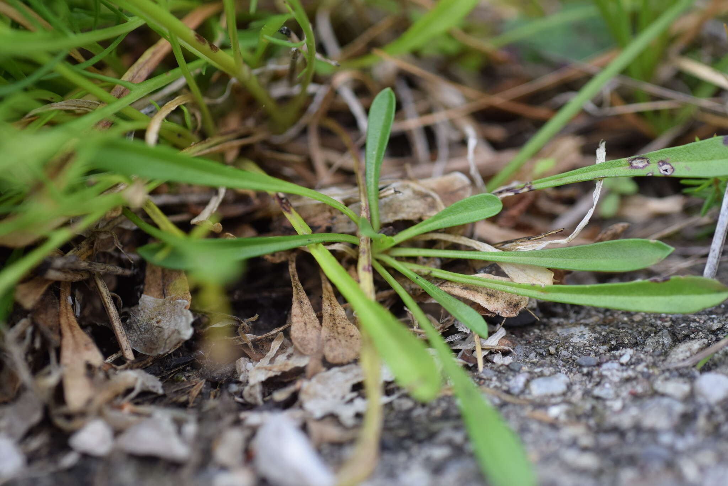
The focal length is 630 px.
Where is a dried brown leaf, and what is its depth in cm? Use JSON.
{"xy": [76, 356], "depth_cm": 10.0}
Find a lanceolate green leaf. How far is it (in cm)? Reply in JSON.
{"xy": [565, 256], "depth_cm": 11.4}
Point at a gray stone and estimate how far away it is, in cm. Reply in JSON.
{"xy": [93, 438], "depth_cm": 9.0}
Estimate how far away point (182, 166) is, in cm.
9.3
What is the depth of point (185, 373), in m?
0.110
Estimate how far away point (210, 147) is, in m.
0.131
